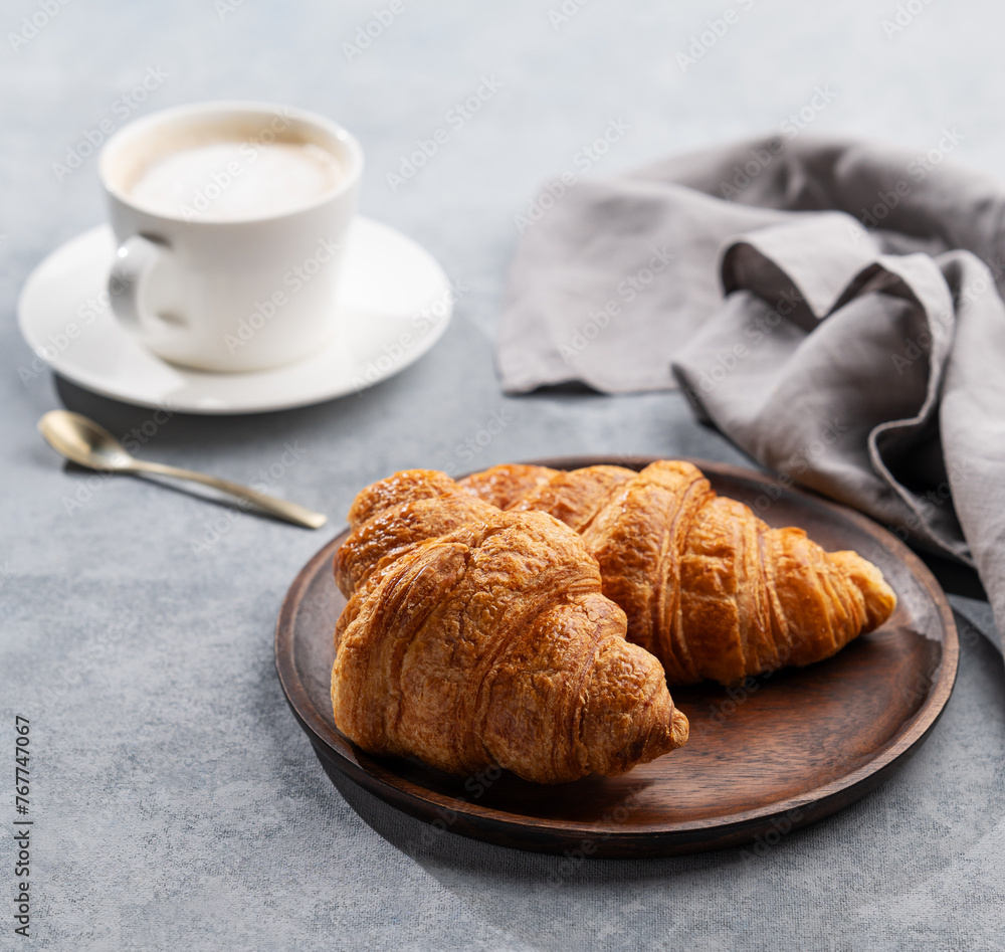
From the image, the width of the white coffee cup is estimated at 9 cm.
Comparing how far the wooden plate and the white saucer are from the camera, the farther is the white saucer.
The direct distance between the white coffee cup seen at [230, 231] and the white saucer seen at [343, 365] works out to 7 cm.
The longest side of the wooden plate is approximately 18 cm.
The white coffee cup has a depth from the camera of 62 cm.
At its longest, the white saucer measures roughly 16 cm.
